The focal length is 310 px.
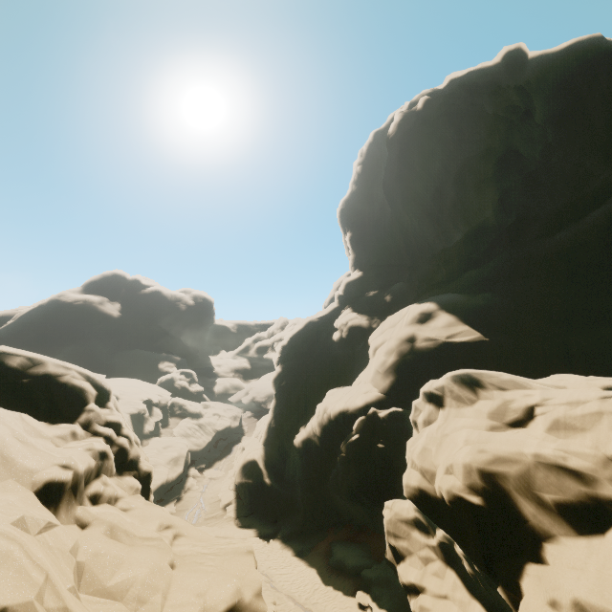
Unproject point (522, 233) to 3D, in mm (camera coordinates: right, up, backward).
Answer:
(19863, 6621, -28062)

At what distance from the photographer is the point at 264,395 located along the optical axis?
67750 millimetres

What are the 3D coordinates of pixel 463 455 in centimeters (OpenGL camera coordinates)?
(457, -435, -889)

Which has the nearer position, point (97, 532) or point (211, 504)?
point (97, 532)

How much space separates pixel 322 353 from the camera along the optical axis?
106ft

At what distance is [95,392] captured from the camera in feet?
32.3

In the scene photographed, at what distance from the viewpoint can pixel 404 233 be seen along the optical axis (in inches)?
1385

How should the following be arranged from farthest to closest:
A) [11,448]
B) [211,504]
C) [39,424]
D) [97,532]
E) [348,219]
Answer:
1. [348,219]
2. [211,504]
3. [39,424]
4. [97,532]
5. [11,448]

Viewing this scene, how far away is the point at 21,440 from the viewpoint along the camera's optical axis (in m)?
6.18

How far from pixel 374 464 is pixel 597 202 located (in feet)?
93.0

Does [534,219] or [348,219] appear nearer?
[534,219]

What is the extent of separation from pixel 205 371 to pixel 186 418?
28.7 meters

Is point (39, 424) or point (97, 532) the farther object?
point (39, 424)

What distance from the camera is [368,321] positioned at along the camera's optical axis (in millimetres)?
29359

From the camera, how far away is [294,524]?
2603cm

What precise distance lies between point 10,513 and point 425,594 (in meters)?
14.8

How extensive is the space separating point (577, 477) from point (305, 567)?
20.6 meters

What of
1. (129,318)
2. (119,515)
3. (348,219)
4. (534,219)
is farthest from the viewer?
(129,318)

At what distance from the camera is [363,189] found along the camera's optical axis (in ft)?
123

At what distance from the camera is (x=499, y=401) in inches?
422

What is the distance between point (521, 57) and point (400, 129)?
13.6m

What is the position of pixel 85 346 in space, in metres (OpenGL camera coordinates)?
(-44.37, -8.18, -61.59)

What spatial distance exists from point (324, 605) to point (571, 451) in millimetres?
16907
